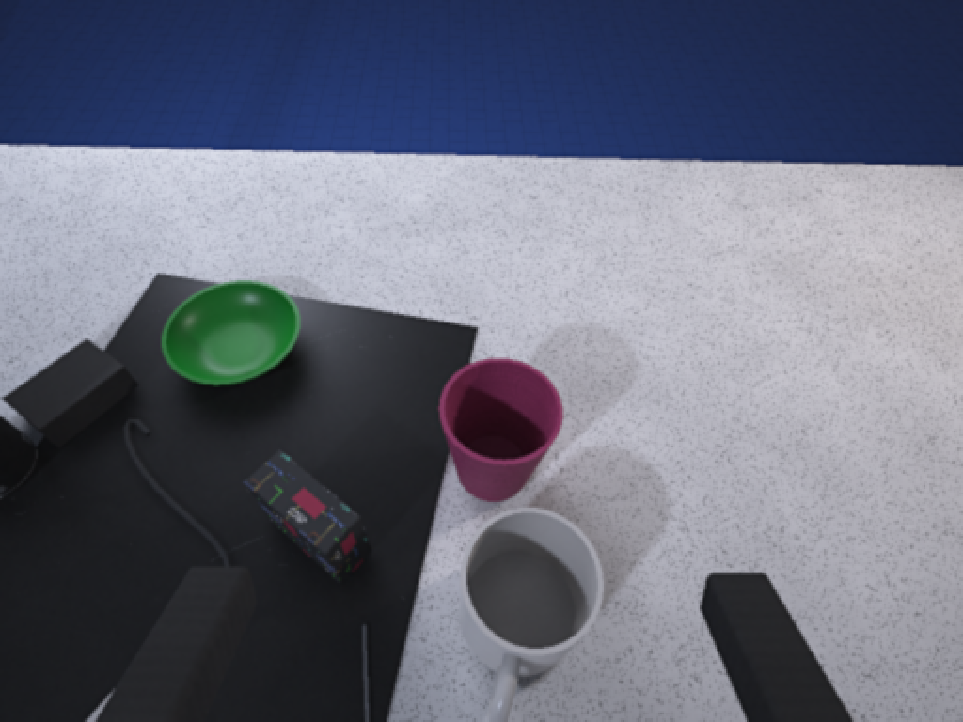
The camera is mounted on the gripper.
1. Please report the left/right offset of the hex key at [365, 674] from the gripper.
It comes to 69 mm to the left.
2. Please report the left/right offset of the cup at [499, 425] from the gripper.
It comes to 12 mm to the right.
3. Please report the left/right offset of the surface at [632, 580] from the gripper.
It comes to 101 mm to the right.
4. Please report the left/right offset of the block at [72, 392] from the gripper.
It comes to 296 mm to the left.
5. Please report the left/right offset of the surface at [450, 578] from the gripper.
It comes to 21 mm to the left.
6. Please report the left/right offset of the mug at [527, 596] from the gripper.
It comes to 29 mm to the right.
